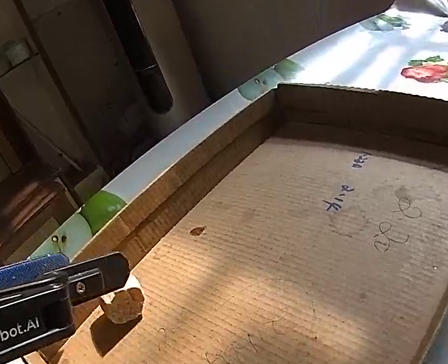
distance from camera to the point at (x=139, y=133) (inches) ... 87
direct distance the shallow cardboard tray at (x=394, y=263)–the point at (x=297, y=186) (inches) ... 4
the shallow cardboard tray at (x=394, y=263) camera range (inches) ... 8
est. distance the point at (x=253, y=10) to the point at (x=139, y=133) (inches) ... 36
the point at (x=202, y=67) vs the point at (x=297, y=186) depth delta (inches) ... 74
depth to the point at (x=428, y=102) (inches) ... 11
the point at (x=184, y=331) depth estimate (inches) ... 8
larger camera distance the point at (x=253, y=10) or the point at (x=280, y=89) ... point at (x=253, y=10)
